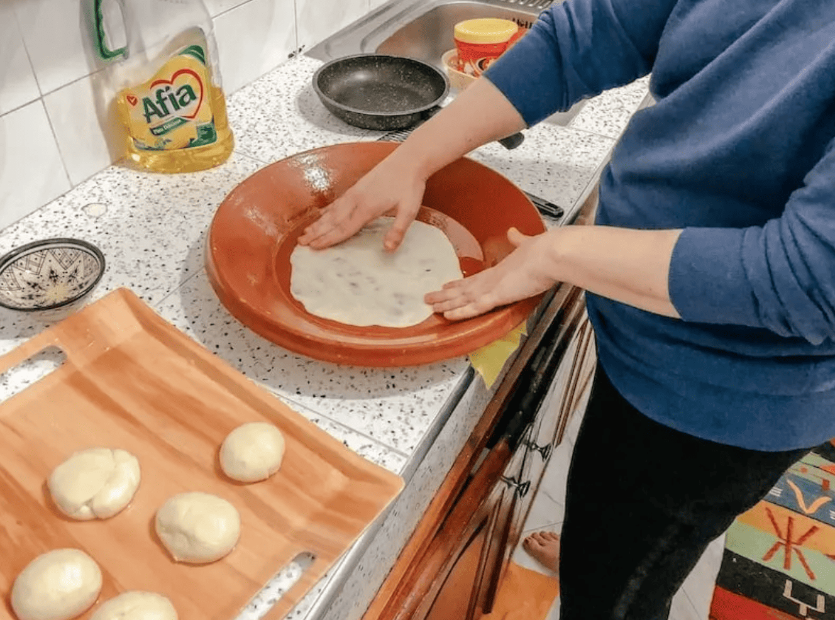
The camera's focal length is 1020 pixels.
Can you tell me which is farther away, pixel <646, 129> or the raw dough ball at <95, 483>?
[A] the raw dough ball at <95, 483>
[B] pixel <646, 129>

B

Between the black frying pan at <383, 92> and pixel <745, 295>, what's the distance?
[A] 81.8cm
[B] 157.2cm

A

please estimate depth for the terracotta clay plate at <299, 202>
[A] 129.7cm
[B] 183.5cm

A

Estimate depth: the black frying pan at <383, 92>.
[A] 17.3cm
[B] 77.3cm
[C] 36.5cm
[D] 163.4cm

D

What depth does the camera see the plastic food container at <483, 42> at?
[A] 83.6cm
[B] 173.5cm

B

Is the yellow cloth at <497, 354> nearer the camera than pixel <237, 6>, or is it the reverse?
[A] the yellow cloth at <497, 354>
[B] pixel <237, 6>

A

Where along the depth axis is pixel <329, 489>, counting from the camera?
[A] 98.9cm
[B] 42.9cm
[C] 65.1cm
[D] 28.2cm

A

